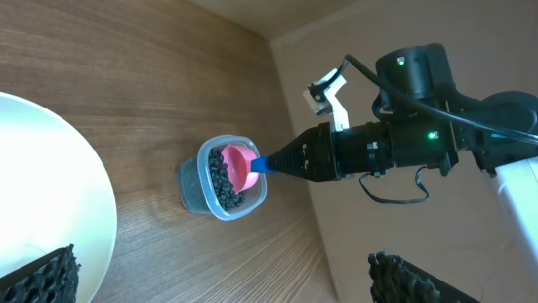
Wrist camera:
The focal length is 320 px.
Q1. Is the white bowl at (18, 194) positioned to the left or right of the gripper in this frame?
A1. Left.

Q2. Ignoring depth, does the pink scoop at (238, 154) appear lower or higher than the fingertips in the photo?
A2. Higher.

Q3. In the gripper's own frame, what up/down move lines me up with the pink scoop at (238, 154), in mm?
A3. 137mm down.

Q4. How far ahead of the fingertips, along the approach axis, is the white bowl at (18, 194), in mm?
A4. 149mm.

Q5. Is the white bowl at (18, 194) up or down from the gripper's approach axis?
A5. Down.

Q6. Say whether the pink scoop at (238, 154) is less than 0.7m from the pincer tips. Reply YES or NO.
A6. YES.

